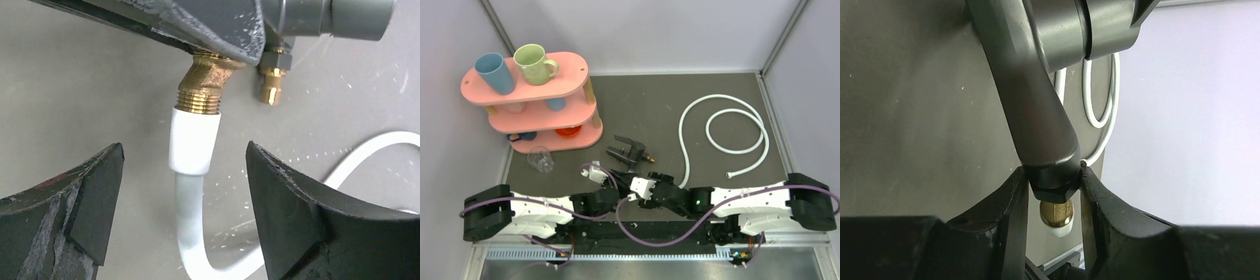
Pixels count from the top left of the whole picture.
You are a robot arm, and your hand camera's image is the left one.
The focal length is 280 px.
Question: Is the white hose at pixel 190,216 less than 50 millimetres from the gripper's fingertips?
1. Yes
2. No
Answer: 1. Yes

